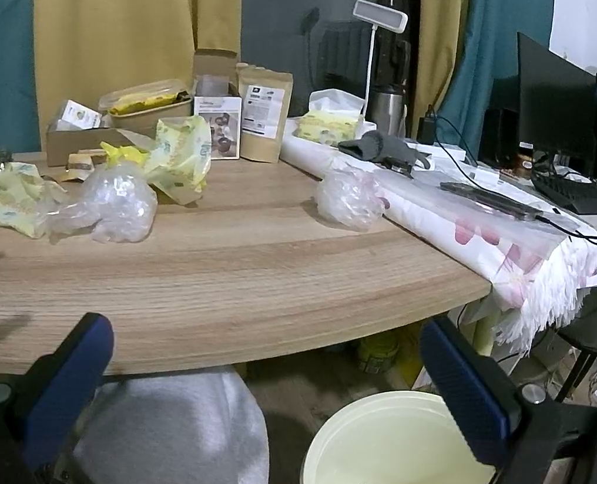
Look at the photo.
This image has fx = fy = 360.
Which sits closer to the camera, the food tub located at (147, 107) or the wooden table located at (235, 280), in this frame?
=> wooden table
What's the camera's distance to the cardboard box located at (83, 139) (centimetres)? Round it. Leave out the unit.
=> 54
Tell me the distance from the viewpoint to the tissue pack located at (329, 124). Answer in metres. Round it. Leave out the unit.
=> 0.71
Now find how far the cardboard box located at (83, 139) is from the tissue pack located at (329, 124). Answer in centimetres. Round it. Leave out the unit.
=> 49
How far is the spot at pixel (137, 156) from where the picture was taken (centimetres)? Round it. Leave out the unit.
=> 45
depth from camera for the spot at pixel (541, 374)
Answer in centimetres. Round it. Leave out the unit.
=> 118
